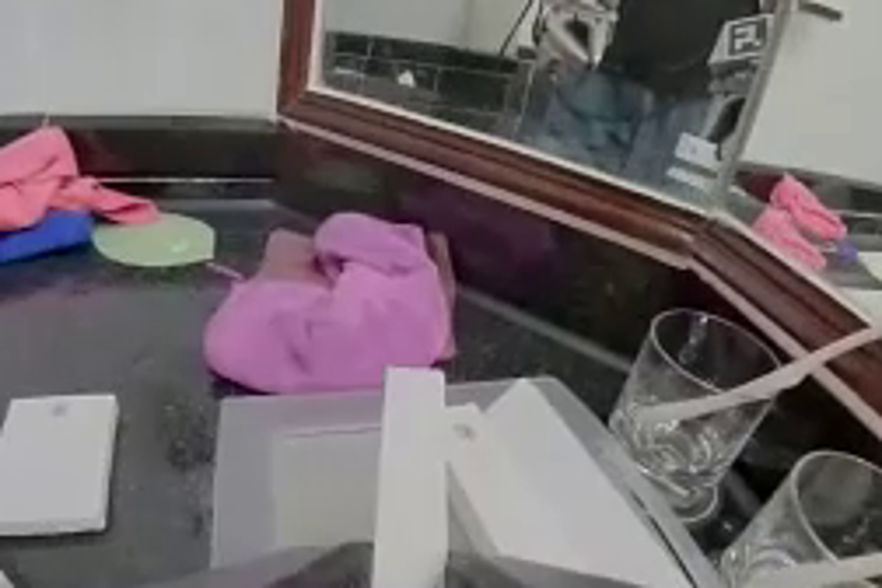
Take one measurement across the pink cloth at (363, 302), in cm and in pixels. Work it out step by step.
Actual span ≈ 15.5 cm
Edges: (225, 302), (449, 302)
Span in the image = 449 - 225 = 224 px
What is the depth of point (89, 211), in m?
0.435
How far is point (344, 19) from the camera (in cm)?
43.3
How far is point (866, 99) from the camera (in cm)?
71.6
